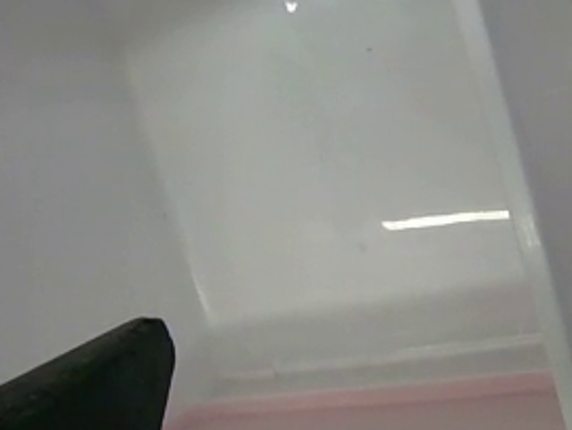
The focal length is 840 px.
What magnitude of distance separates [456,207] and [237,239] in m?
0.144

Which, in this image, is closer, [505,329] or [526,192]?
[526,192]

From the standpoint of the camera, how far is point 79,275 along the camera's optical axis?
459mm

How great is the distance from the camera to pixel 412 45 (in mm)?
394

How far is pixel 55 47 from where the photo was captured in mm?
473

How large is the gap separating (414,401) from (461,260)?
0.073m

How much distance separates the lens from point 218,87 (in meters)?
0.469

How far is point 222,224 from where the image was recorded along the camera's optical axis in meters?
0.494

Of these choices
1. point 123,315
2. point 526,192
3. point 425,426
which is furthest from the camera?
point 123,315

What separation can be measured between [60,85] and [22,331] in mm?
133

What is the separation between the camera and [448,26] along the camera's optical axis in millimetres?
381

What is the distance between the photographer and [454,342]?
0.414 metres

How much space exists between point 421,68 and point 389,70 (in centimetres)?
1.7

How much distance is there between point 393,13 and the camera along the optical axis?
39.6 centimetres

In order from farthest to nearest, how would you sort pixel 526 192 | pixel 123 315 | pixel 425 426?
1. pixel 123 315
2. pixel 425 426
3. pixel 526 192

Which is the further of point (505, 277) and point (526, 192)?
point (505, 277)

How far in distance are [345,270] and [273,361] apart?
0.082 metres

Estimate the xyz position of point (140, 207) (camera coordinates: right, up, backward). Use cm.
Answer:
(-8.0, 0.4, -49.6)

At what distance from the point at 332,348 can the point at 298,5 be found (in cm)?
18.5

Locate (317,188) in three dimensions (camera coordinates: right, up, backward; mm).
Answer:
(18, 14, -446)

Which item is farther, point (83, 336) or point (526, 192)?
point (83, 336)

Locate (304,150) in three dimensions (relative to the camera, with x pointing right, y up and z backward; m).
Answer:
(0.011, 0.034, -0.444)

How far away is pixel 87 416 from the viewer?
12.0cm
